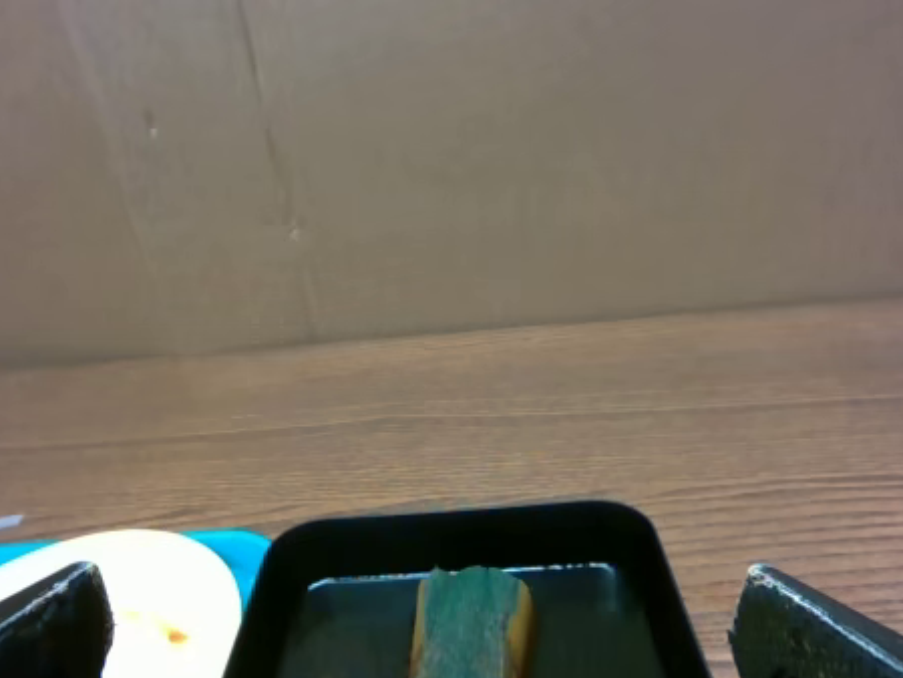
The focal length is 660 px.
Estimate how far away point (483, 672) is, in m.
0.259
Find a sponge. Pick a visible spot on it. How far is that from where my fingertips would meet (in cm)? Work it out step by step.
Where the fingertips would meet: pixel (417, 599), depth ≈ 9.5 cm
Sponge: pixel (469, 634), depth ≈ 27.5 cm
Ahead = object depth − fingertip depth = 27.5 − 9.5 = 18.0 cm
Right of the fingertips ≈ 2.2 cm
Down from the fingertips ≈ 8.1 cm
Distance = √(ahead² + right² + down²) = √(18.0² + 2.2² + 8.1²) = 19.9 cm
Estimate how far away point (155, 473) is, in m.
0.478
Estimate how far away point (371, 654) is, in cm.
30.5
